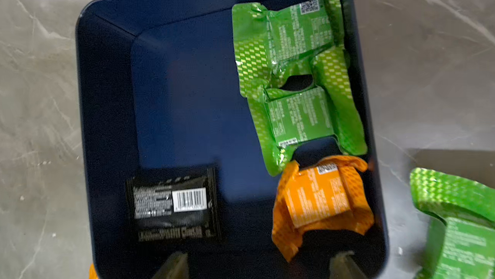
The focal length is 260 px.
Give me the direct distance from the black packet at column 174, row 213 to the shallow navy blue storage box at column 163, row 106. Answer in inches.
3

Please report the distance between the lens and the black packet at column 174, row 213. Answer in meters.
0.20

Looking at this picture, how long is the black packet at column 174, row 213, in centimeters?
7

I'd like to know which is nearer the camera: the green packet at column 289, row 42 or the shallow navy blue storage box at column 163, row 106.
green packet

